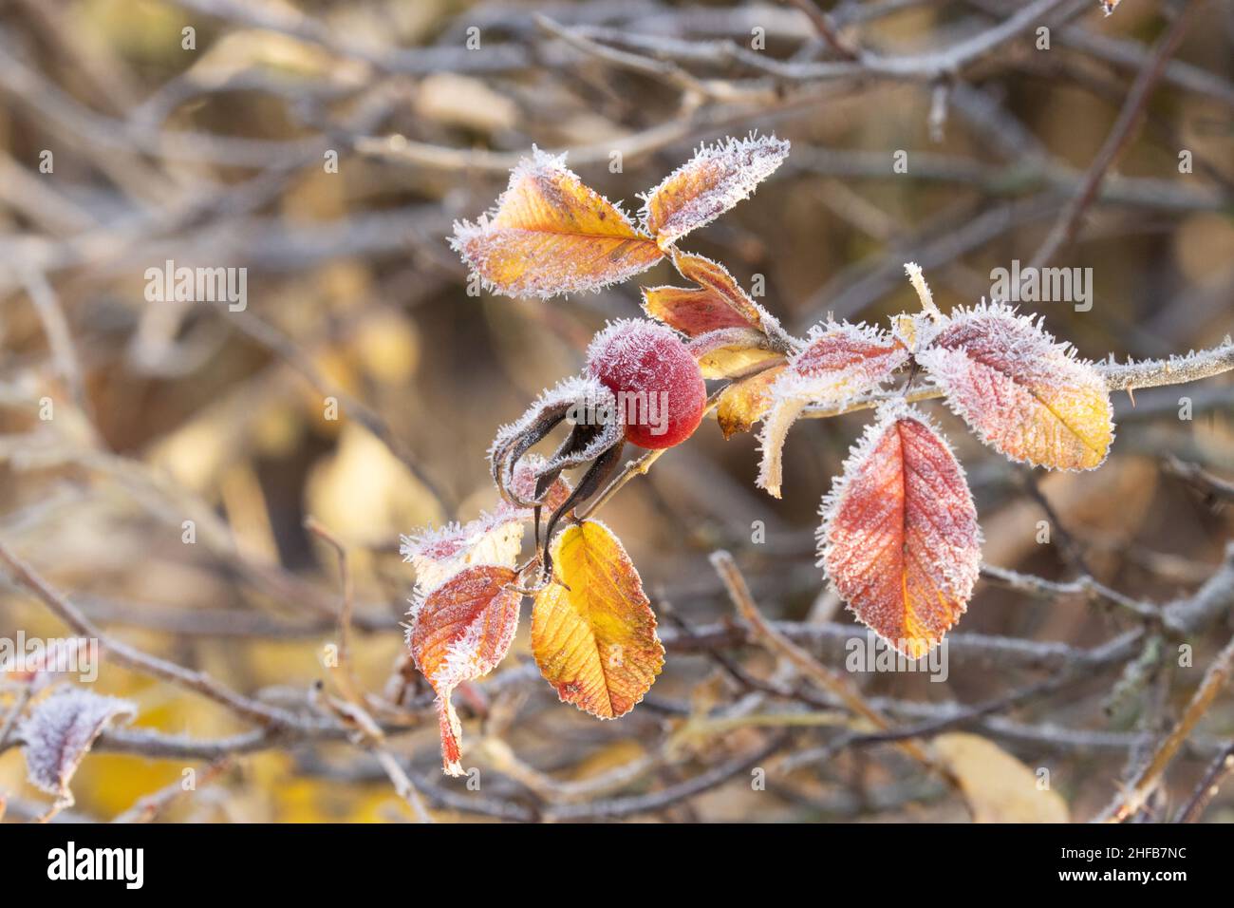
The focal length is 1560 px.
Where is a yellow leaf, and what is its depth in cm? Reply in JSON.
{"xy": [551, 236], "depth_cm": 23.2}
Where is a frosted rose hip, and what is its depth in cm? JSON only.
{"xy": [649, 381], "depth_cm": 21.4}
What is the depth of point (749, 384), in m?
0.234
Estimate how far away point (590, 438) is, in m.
0.211
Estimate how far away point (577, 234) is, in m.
0.231
